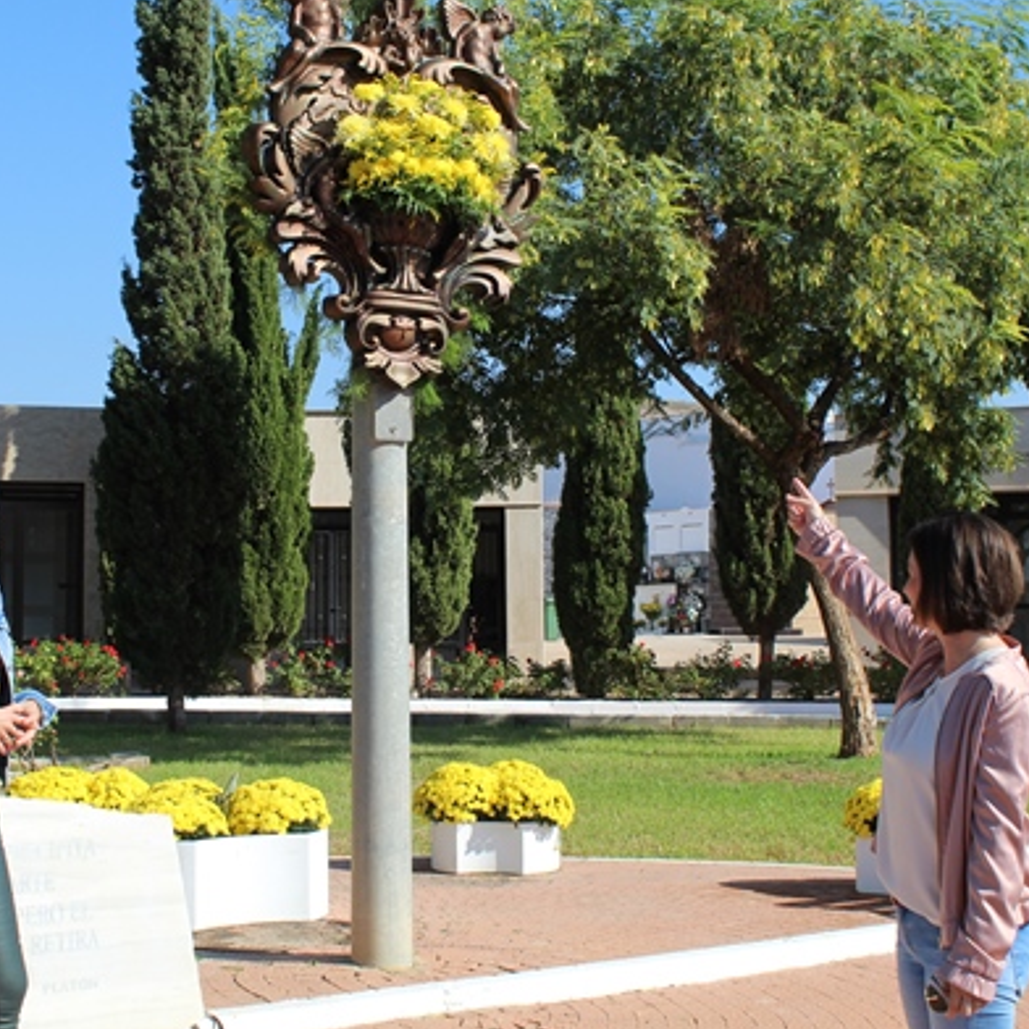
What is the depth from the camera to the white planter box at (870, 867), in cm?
905.5
